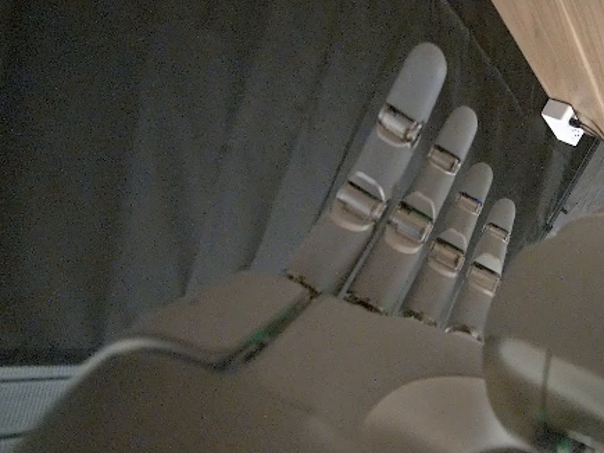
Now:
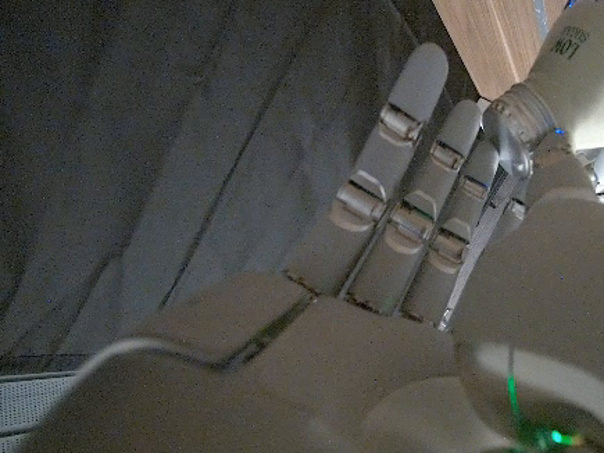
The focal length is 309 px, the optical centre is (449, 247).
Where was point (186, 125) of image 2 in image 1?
[296, 154]
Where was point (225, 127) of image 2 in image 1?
[325, 152]
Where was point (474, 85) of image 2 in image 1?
[542, 88]
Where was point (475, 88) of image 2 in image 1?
[543, 90]
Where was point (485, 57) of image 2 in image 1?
[554, 56]
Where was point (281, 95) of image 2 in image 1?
[367, 119]
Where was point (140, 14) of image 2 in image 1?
[266, 68]
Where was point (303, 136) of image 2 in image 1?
hidden
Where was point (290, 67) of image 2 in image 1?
[375, 93]
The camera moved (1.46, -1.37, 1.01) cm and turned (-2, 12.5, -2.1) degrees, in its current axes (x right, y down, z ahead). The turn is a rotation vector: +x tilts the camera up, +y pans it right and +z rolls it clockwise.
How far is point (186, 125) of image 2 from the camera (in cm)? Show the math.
In image 1: (296, 154)
Lens distortion: small, but non-square pixels can throw off triangulation
Estimated depth ~ 42.6 cm
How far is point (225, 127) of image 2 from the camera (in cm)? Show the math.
In image 1: (325, 152)
Lens distortion: small, but non-square pixels can throw off triangulation
Estimated depth ~ 45.6 cm
